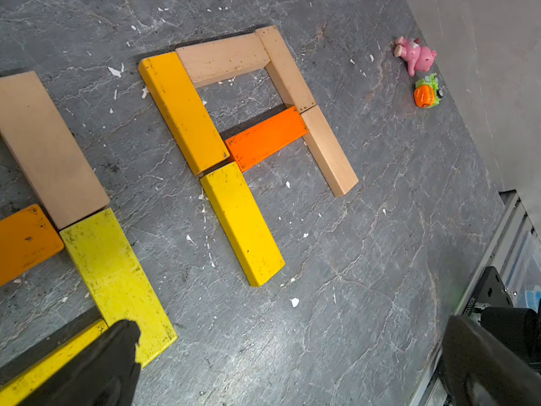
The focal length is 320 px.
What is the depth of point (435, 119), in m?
0.510
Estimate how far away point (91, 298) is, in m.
0.192
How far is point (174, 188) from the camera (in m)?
0.239
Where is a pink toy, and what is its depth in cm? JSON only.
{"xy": [413, 52], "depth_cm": 48.1}
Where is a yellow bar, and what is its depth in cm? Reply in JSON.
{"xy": [96, 242], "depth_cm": 19.0}
